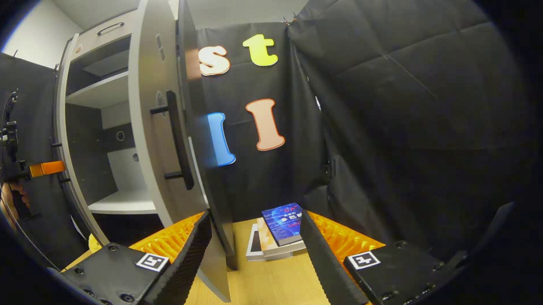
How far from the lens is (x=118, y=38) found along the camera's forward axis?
30.7cm

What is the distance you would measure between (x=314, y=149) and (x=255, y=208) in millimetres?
513

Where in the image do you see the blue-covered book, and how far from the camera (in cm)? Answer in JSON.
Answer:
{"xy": [285, 216], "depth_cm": 69.8}

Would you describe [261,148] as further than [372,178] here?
Yes

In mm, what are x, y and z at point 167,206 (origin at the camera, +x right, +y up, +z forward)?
(-124, -77, 192)

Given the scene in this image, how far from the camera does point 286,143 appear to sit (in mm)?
1064

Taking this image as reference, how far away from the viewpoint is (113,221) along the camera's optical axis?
19.38 inches

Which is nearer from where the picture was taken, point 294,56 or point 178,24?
point 178,24

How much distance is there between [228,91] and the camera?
96.5 centimetres

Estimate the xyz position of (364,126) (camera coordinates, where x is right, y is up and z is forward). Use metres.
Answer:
(0.415, 0.119, 0.743)

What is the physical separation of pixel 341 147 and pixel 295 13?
1122 mm

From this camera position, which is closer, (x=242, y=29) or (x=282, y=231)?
(x=282, y=231)

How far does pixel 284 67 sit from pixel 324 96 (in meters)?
0.34

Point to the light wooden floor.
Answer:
[260,293]

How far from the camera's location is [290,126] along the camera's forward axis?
3.500 feet

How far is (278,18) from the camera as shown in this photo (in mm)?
992

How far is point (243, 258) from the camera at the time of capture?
23.02 inches

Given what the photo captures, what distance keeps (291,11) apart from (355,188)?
1.42m

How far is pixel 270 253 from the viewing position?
0.55 m
